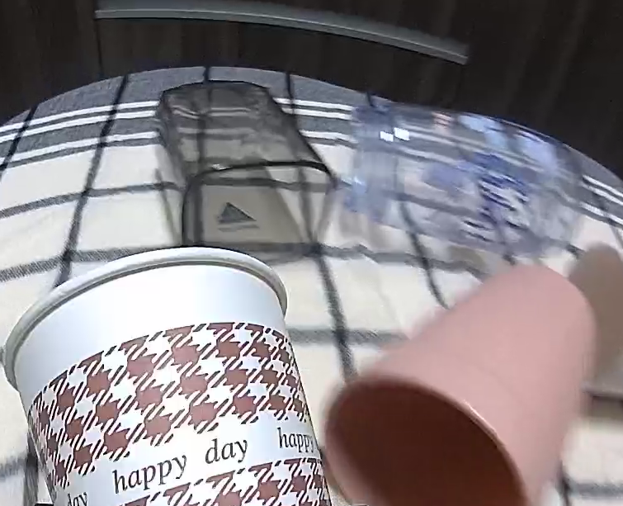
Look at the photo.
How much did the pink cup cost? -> Can't tell from the photo
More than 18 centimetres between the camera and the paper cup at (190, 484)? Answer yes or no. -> no
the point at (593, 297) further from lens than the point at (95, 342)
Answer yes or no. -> yes
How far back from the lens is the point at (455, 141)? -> about 22.9 centimetres
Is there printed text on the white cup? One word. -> Yes
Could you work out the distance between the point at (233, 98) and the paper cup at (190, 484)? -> about 20.6 centimetres
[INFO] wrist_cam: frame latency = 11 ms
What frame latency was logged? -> The logged frame latency was 11 ms.
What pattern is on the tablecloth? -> Dark checks on cream
